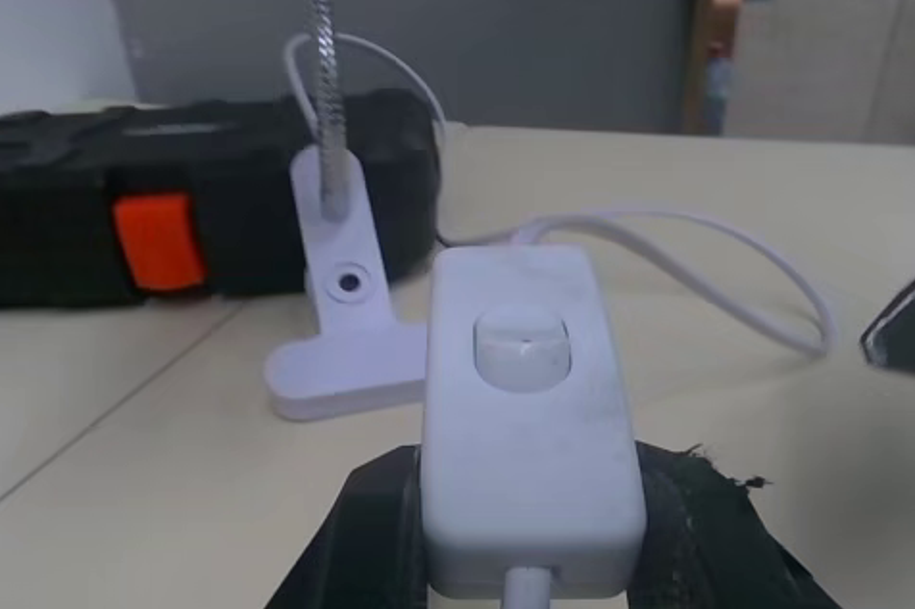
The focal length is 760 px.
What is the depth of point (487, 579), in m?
0.081
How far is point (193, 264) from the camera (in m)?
0.343
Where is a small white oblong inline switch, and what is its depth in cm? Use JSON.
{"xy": [523, 356], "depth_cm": 9.1}
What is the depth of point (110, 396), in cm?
29.5
